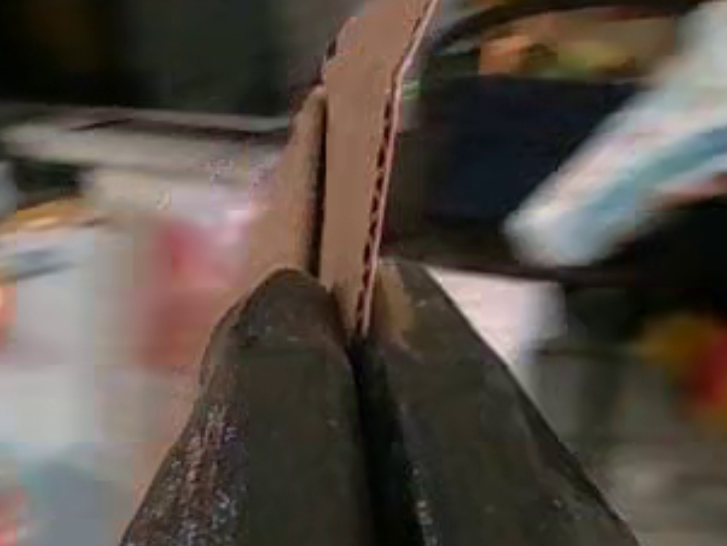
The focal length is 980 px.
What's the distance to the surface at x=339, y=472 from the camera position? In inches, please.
It's roughly 2.5 inches from the lens.

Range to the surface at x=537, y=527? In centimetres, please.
Its depth is about 6.3 centimetres.

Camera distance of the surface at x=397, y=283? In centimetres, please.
About 8.9 centimetres from the camera.

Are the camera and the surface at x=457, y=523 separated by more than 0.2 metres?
no

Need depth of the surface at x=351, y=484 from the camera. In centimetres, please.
The surface at x=351, y=484 sits about 6.4 centimetres away.

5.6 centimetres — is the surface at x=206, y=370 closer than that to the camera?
no

